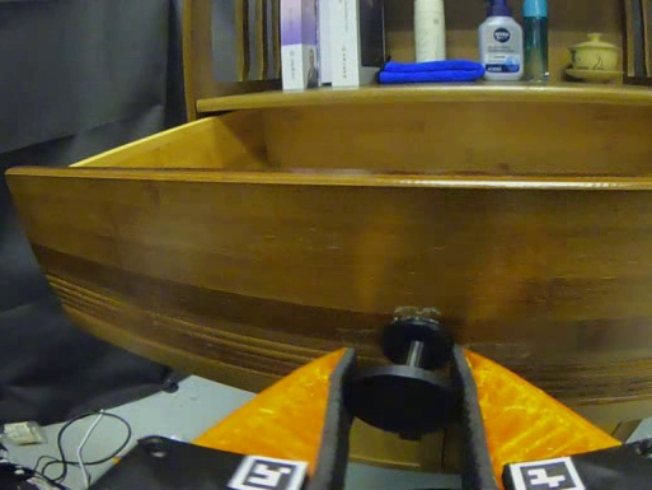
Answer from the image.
spatial distance the countertop near <467, 96> to the small pot near <594, 57> = 0.31 m
point-to-point distance the drawer near <467, 250>–the surface at <650, 24> = 0.55 m
the surface at <599, 476> to the knob near <406, 377> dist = 0.07 m
real distance the surface at <69, 117> to the surface at <184, 210> = 0.82 m
depth of the countertop near <467, 96> = 0.30 m
depth reading for the small pot near <594, 57> = 0.42 m
closest between the surface at <599, 476> and the knob near <406, 377> = the surface at <599, 476>
the drawer near <467, 250> z distance from camera = 0.14 m
